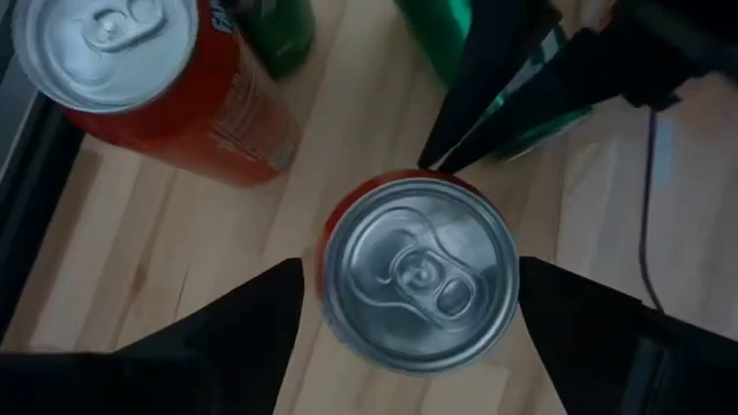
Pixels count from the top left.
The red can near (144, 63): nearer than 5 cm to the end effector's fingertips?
no
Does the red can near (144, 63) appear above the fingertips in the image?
Yes.
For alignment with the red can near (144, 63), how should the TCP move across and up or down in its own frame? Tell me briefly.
It's 7.5 cm left and 5.9 cm up.
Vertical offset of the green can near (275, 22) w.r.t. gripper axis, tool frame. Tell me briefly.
That's 8.0 cm up, gripper frame.
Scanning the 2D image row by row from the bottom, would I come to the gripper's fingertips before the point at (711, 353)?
No.
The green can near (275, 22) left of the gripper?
yes
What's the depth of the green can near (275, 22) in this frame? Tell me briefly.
Approximately 18.0 cm.
